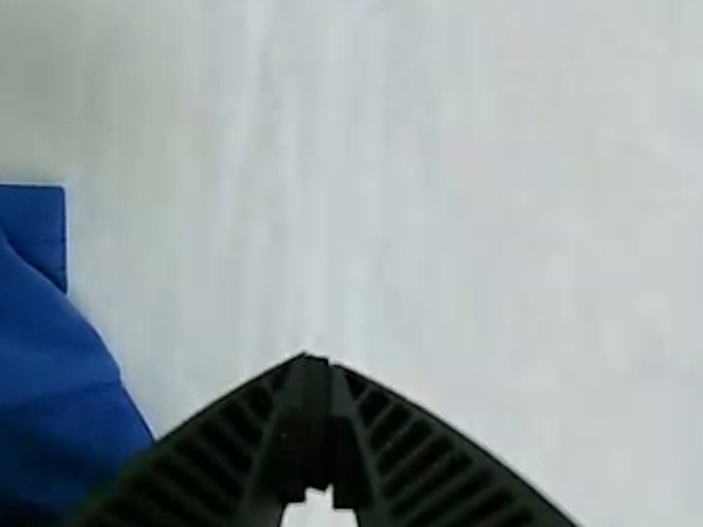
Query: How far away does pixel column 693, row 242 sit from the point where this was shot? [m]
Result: 0.193 m
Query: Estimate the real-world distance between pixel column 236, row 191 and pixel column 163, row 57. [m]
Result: 0.032 m
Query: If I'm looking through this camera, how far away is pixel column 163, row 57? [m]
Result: 0.196 m
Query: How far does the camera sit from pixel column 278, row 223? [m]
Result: 0.201 m
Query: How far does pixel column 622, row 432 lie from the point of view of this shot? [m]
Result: 0.203 m
